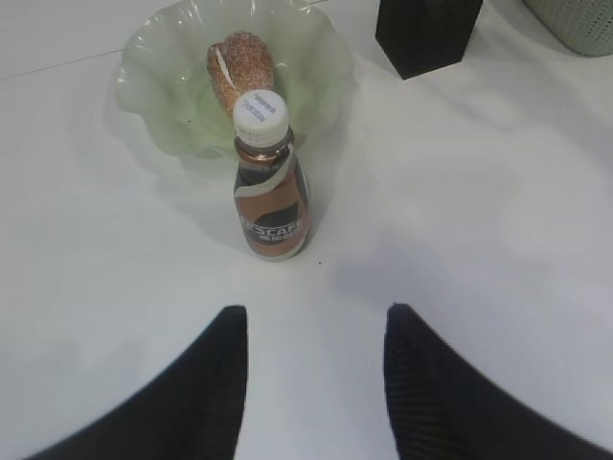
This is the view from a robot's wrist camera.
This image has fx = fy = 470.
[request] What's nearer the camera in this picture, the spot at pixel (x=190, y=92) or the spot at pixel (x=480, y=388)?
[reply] spot at pixel (x=480, y=388)
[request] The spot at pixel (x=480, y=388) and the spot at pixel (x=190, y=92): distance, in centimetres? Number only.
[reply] 45.6
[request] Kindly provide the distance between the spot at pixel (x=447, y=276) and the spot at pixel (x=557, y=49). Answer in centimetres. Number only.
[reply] 29.8
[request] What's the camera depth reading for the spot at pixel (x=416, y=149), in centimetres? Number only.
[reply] 45.0
